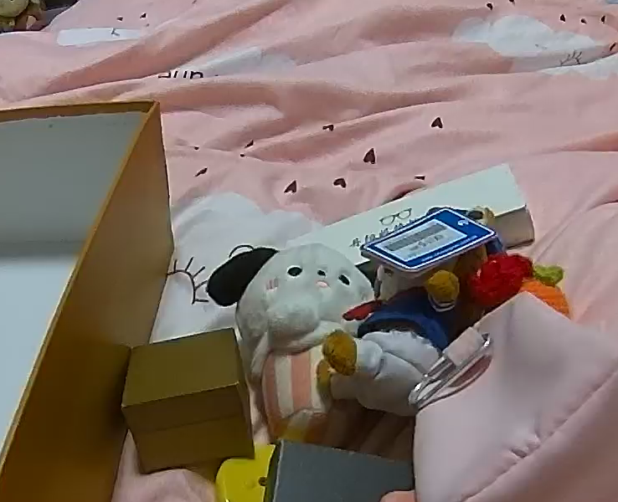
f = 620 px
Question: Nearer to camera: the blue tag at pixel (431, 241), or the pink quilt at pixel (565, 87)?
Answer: The nearer one is the blue tag.

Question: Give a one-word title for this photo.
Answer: Keepsakes

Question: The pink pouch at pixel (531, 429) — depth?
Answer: It's roughly 173 millimetres from the lens.

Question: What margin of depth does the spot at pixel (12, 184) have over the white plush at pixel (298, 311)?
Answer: About 97 millimetres further away.

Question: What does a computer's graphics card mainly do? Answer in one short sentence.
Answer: It produces the images that are shown on the screen.

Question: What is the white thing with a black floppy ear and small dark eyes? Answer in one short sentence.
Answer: It is a plush toy that looks like a dog.

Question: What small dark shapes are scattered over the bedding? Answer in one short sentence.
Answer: Small dark hearts are scattered over it.

